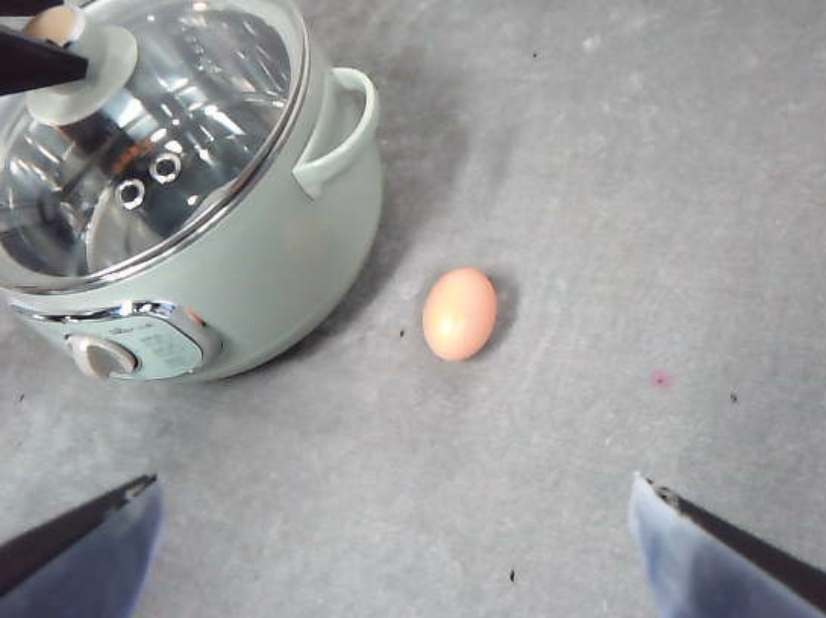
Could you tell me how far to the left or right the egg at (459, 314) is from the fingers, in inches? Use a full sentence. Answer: The off-center distance of the egg at (459, 314) from the gripper centerline is 1.1 inches to the right.
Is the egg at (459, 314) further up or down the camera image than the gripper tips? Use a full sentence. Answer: In the camera image, the egg at (459, 314) appears further up.
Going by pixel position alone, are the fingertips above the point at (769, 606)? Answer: Yes.
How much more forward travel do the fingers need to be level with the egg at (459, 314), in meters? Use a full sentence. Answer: To be level with the egg at (459, 314), the gripper must still advance 0.267 meters.
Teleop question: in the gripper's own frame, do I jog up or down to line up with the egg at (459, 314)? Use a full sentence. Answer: To aim directly at the egg at (459, 314), the end effector must shift, in its own frame, down.
